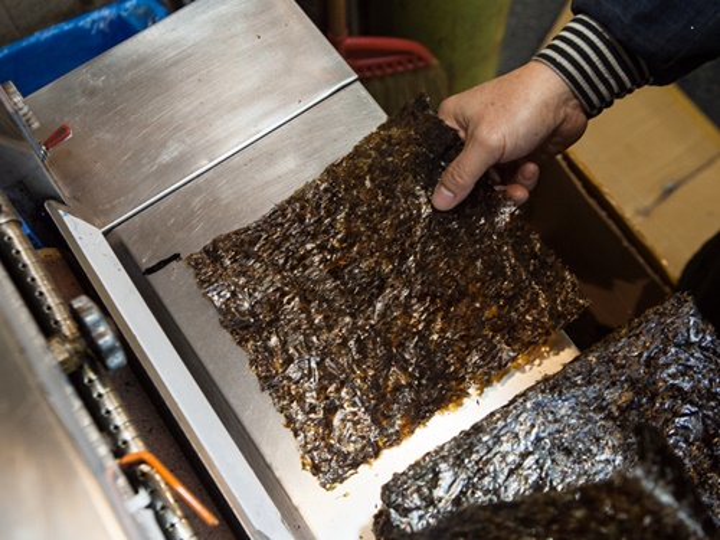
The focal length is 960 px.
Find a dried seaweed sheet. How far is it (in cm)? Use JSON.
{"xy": [380, 295], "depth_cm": 64.8}
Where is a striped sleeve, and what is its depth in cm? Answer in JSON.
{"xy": [594, 64], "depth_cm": 70.1}
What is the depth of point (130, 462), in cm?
49.6
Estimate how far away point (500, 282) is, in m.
0.651
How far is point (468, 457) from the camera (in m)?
0.593
